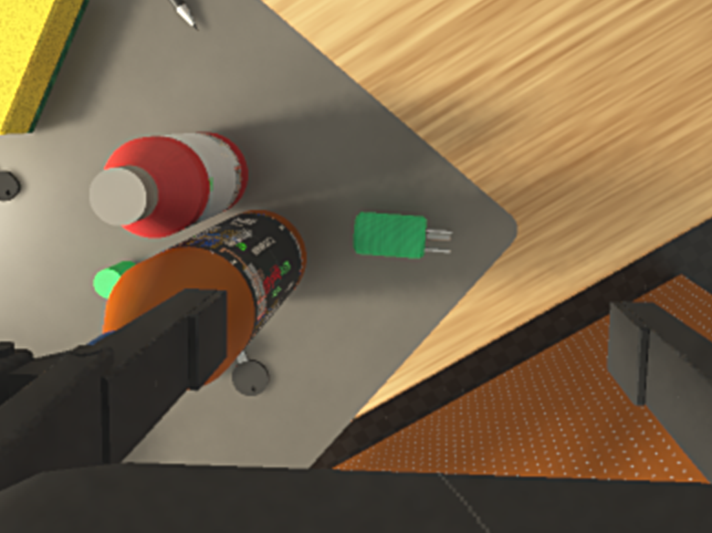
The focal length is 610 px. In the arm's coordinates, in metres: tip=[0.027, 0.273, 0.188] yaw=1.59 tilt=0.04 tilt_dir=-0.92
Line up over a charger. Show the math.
Charger: at (395, 236)
Going straight down, the gripper lands at: (432, 191)
Gap right in the image ≈ -0.024 m
Gap up in the image ≈ -0.028 m
Image right, in the arm's axes = (cos(yaw), sin(yaw)) = (cos(1.59), sin(1.59)) = (-0.019, 1.000)
Image up, in the arm's axes = (-sin(yaw), cos(yaw)) = (-1.000, -0.019)
Move = gap right × image right + gap up × image up = -0.024 × (-0.019, 1.000) + (-0.028) × (-1.000, -0.019) = (0.028, -0.023) m
Target = tip + move = (0.027, 0.273) + (0.028, -0.023) = (0.055, 0.250) m
Length of the move = √(0.028² + (-0.023)²) = 0.036 m
Lined up to begin with (within 0.02 m)? 0.036 ≥ 0.02, so no
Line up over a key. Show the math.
Key: at (249, 376)
Going straight down, the gripper lands at: (432, 191)
Gap right in the image ≈ -0.130 m
Gap up in the image ≈ -0.140 m
Image right, in the arm's axes = (cos(yaw), sin(yaw)) = (cos(1.59), sin(1.59)) = (-0.019, 1.000)
Image up, in the arm's axes = (-sin(yaw), cos(yaw)) = (-1.000, -0.019)
Move = gap right × image right + gap up × image up = -0.130 × (-0.019, 1.000) + (-0.140) × (-1.000, -0.019) = (0.142, -0.127) m
Target = tip + move = (0.027, 0.273) + (0.142, -0.127) = (0.169, 0.146) m
Length of the move = √(0.142² + (-0.127)²) = 0.191 m
Lined up to begin with (within 0.02 m)? 0.191 ≥ 0.02, so no
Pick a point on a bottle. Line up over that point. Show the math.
Bottle: at (219, 260)
Going straight down, the gripper lands at: (432, 191)
Gap right in the image ≈ -0.104 m
Gap up in the image ≈ -0.022 m
Image right, in the arm's axes = (cos(yaw), sin(yaw)) = (cos(1.59), sin(1.59)) = (-0.019, 1.000)
Image up, in the arm's axes = (-sin(yaw), cos(yaw)) = (-1.000, -0.019)
Move = gap right × image right + gap up × image up = -0.104 × (-0.019, 1.000) + (-0.022) × (-1.000, -0.019) = (0.024, -0.104) m
Target = tip + move = (0.027, 0.273) + (0.024, -0.104) = (0.051, 0.169) m
Length of the move = √(0.024² + (-0.104)²) = 0.107 m
Lined up to begin with (within 0.02 m)? 0.107 ≥ 0.02, so no
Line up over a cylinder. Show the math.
Cylinder: at (110, 278)
Going straight down, the gripper lands at: (432, 191)
Gap right in the image ≈ -0.218 m
Gap up in the image ≈ -0.064 m
Image right, in the arm's axes = (cos(yaw), sin(yaw)) = (cos(1.59), sin(1.59)) = (-0.019, 1.000)
Image up, in the arm's axes = (-sin(yaw), cos(yaw)) = (-1.000, -0.019)
Move = gap right × image right + gap up × image up = -0.218 × (-0.019, 1.000) + (-0.064) × (-1.000, -0.019) = (0.068, -0.217) m
Target = tip + move = (0.027, 0.273) + (0.068, -0.217) = (0.095, 0.056) m
Length of the move = √(0.068² + (-0.217)²) = 0.227 m
Lined up to begin with (within 0.02 m)? 0.227 ≥ 0.02, so no
